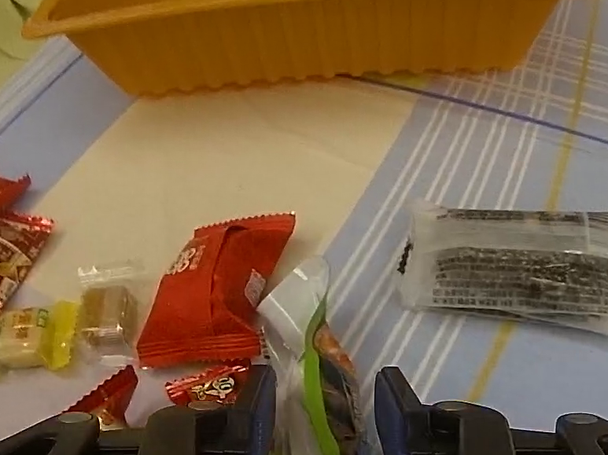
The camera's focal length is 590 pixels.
<question>If columns are counted from the image's left edge, is the yellow sweet's column number minus the large red packet @ (x=214, y=301)'s negative or positive?</question>
<answer>Negative.</answer>
<question>Splitting the picture with one vertical line so the large red packet @ (x=214, y=301) and the yellow sweet land on different sides, which side gets the large red packet @ (x=214, y=301): right or left?</question>
<answer>Right.</answer>
